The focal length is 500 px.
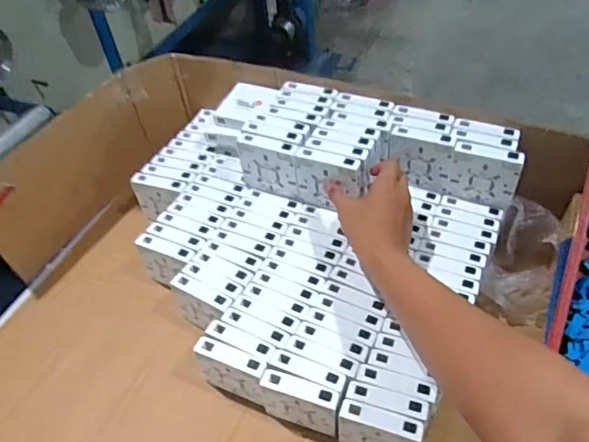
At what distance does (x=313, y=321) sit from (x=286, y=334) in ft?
0.112

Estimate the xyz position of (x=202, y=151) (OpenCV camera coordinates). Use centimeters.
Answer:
(-14.3, -10.8, 78.8)

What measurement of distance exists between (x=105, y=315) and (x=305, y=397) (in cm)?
33.0

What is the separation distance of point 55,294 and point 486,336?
1.998 feet

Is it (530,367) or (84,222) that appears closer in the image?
(530,367)

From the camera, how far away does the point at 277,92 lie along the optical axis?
2.437ft

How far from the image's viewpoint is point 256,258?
2.126ft

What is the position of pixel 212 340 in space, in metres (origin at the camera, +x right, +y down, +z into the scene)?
(-0.093, 0.136, 0.577)

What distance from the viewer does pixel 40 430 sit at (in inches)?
24.16

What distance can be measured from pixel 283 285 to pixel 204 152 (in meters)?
0.279

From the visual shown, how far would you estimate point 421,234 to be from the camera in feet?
2.146

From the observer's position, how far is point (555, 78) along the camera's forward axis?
204.4cm

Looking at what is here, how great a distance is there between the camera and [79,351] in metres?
0.676

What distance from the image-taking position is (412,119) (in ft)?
2.196

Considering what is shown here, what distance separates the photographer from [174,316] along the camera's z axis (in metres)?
0.685

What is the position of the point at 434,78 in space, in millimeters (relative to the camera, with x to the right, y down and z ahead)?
(648, -656, 2280)

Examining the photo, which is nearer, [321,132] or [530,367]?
[530,367]

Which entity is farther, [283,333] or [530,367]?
[283,333]

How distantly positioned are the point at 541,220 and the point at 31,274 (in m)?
0.732

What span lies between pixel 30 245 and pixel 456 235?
23.77 inches

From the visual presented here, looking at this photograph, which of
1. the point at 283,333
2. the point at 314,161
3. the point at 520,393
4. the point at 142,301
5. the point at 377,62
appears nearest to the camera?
the point at 520,393

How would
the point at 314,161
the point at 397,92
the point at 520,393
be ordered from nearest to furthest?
the point at 520,393 → the point at 314,161 → the point at 397,92

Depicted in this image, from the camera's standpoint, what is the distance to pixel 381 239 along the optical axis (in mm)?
531
